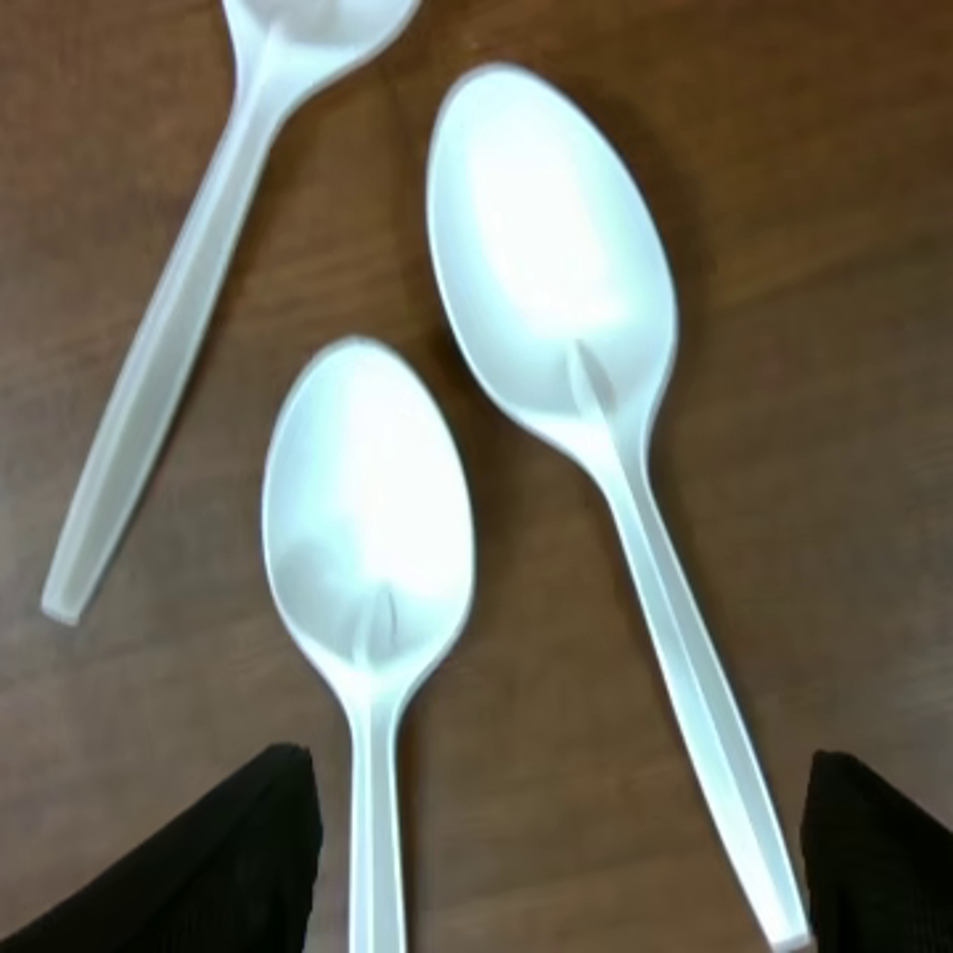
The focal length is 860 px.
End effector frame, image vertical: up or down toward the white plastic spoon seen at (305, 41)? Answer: That's a move up.
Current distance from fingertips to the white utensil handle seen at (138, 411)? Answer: I estimate 11.0 cm.
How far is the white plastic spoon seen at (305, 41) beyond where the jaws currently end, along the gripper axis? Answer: It's 9.0 cm.
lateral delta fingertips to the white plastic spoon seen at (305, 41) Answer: I'd say 4.3 cm to the left.
